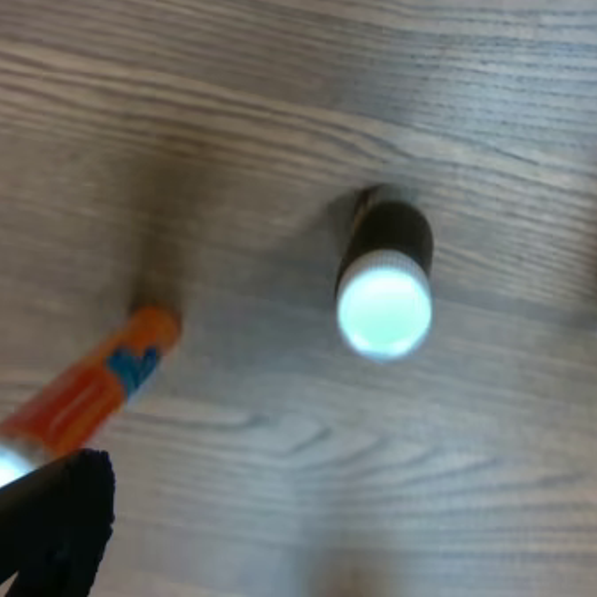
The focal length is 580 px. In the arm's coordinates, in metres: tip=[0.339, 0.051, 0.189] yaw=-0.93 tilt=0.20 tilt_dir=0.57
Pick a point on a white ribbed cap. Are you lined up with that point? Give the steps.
White ribbed cap: at (385, 305)
Spot straight below the gripper: (378, 321)
Gap right in the image ≈ 0.001 m
Gap up in the image ≈ 0.005 m
Image right, in the arm's axes = (cos(yaw), sin(yaw)) = (cos(-0.93), sin(-0.93)) = (0.598, -0.802)
Image up, in the arm's axes = (-sin(yaw), cos(yaw)) = (0.802, 0.598)
Move = gap right · image right + gap up · image up = 0.001 · (0.598, -0.802) + 0.005 · (0.802, 0.598) = (0.005, 0.002) m
Goal = tip + move = (0.339, 0.051) + (0.005, 0.002) = (0.344, 0.053) m
Length of the move = √(0.005² + 0.002²) = 0.005 m
Lined up (within 0.02 m)? 0.005 < 0.02, so yes
